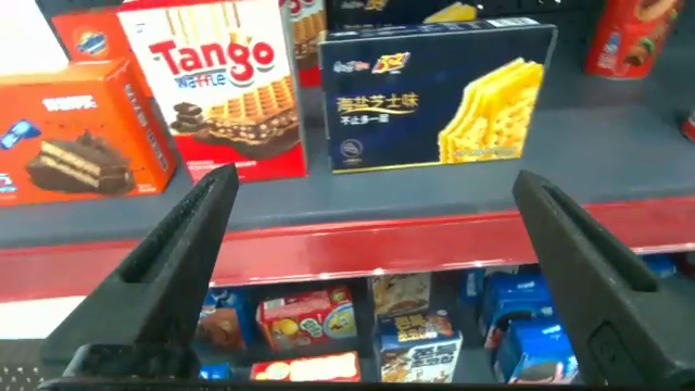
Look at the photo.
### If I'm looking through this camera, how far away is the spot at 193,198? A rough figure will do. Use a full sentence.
The distance between the lens and the spot at 193,198 is 102 millimetres.

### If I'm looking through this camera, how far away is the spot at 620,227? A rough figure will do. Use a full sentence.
The distance between the lens and the spot at 620,227 is 268 millimetres.

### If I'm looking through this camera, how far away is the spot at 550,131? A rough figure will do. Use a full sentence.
The distance between the lens and the spot at 550,131 is 337 millimetres.

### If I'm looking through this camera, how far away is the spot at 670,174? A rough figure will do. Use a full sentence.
The distance between the lens and the spot at 670,174 is 282 millimetres.

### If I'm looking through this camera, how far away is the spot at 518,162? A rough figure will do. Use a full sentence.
The distance between the lens and the spot at 518,162 is 302 millimetres.

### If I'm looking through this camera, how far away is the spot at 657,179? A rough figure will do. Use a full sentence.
The distance between the lens and the spot at 657,179 is 278 millimetres.

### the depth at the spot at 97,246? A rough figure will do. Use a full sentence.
Measured from the camera, the spot at 97,246 is 274 millimetres away.

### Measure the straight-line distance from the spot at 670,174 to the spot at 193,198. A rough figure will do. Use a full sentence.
The spot at 193,198 lies at a distance from the spot at 670,174 of about 348 millimetres.

